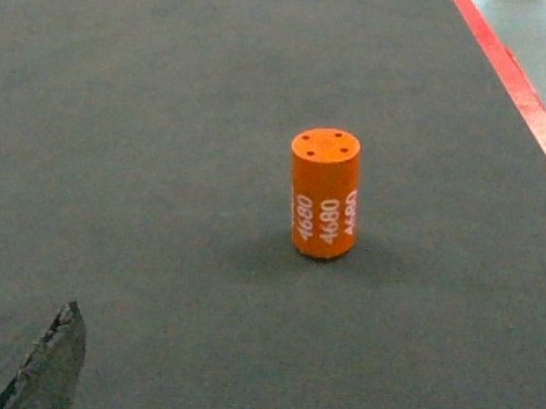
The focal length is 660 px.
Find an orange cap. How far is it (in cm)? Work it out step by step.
Pixel: (325, 193)
Edge pixels: (325, 127), (325, 259)
Size in pixels = 259 − 127 = 132 px
Actual size ≈ 8.8 cm
Distance from the camera = focal length × actual size ÷ size in pixels = 660 × 8.8 ÷ 132 = 44.0 cm
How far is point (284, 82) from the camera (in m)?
0.726
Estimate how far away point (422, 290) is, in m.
0.415
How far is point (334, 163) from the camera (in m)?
0.406
